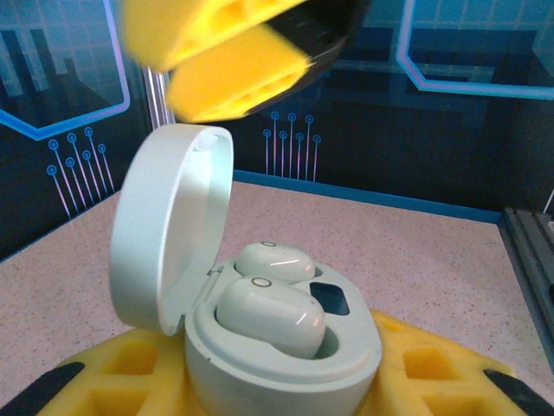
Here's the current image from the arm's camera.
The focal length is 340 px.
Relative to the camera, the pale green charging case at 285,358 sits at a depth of 54mm.
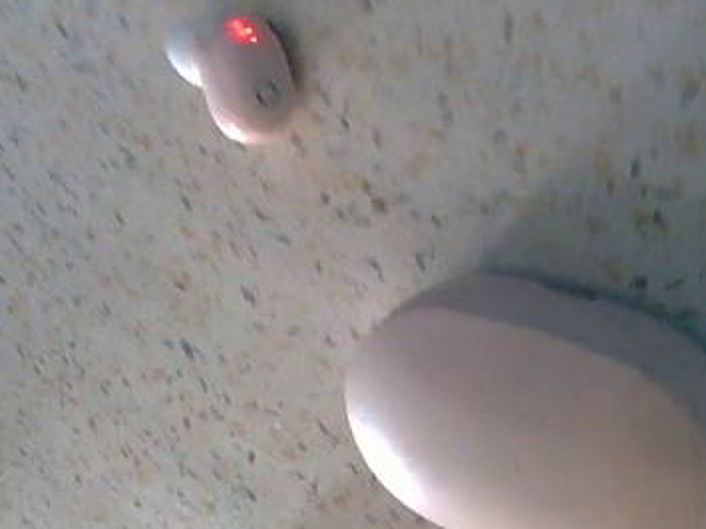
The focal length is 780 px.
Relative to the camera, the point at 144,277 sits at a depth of 184mm.
